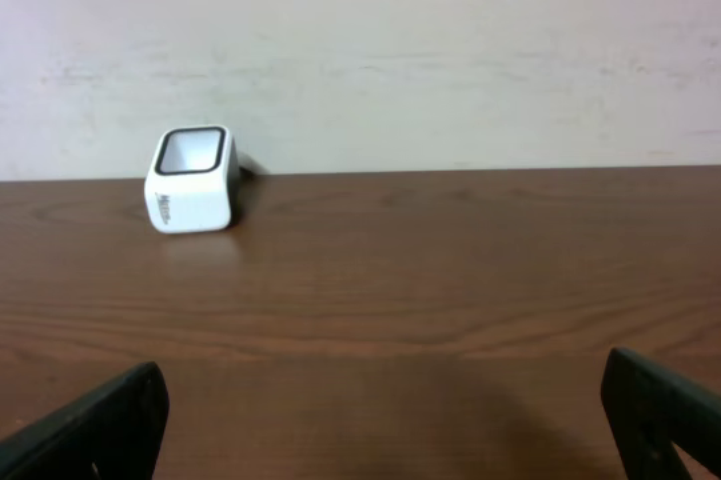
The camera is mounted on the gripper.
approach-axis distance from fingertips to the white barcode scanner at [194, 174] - 37.7 cm
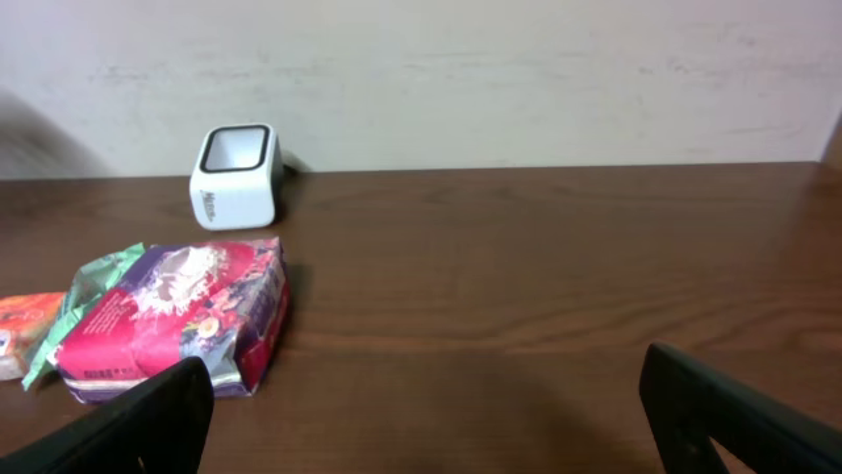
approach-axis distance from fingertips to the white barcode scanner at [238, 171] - 37.7 cm
